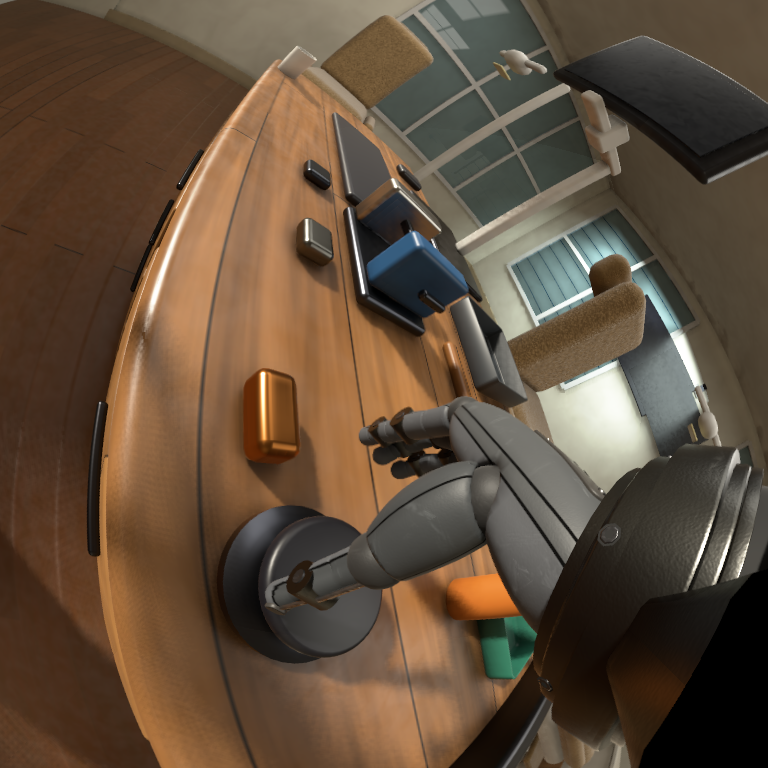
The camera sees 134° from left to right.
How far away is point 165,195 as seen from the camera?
116.5 centimetres

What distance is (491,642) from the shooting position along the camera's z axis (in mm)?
254

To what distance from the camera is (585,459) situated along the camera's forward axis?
11.981 feet

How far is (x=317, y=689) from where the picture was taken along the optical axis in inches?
5.26

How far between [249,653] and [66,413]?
0.996 m

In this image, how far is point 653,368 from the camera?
3.132m

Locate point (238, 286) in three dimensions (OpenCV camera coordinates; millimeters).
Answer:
(-110, -74, 224)

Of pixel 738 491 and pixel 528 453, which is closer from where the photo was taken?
pixel 738 491

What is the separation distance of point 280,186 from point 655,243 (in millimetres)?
5478

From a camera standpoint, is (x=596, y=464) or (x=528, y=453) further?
(x=596, y=464)

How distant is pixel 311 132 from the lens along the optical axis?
47.7cm

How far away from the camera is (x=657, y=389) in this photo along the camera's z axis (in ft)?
10.023

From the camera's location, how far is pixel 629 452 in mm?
3275

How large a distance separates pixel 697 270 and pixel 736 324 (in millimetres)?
877

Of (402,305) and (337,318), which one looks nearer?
(337,318)

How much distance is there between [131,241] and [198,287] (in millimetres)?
1297

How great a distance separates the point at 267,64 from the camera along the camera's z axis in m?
2.064

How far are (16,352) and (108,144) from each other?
1231mm

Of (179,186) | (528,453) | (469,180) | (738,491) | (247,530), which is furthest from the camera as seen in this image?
(469,180)

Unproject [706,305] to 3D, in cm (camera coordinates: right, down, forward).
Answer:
(415.1, -101.0, 267.0)

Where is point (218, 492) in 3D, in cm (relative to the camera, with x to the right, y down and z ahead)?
(-9.0, 5.9, 15.6)

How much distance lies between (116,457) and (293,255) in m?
0.238

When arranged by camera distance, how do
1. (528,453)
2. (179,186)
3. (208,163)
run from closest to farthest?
(528,453) → (208,163) → (179,186)
